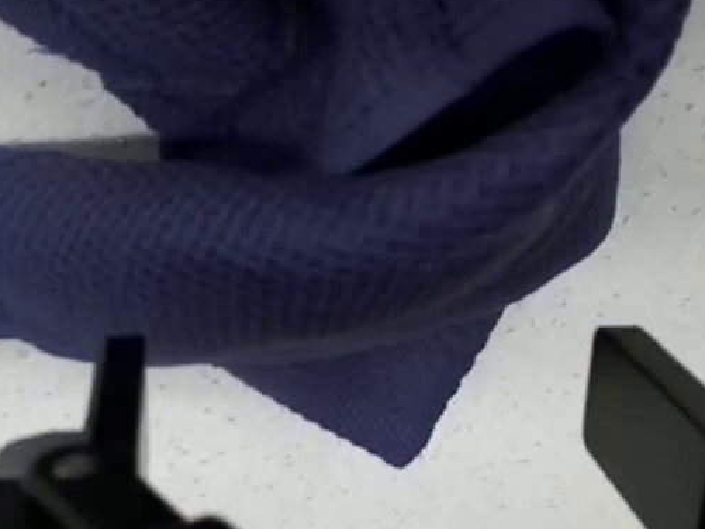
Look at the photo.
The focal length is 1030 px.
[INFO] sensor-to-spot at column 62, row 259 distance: 206 mm
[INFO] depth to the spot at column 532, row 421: 406 mm
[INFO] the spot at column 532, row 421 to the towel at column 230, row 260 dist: 241 mm
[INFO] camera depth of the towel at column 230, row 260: 191 mm
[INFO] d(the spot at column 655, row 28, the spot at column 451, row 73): 34 mm
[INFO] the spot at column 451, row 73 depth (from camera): 179 mm
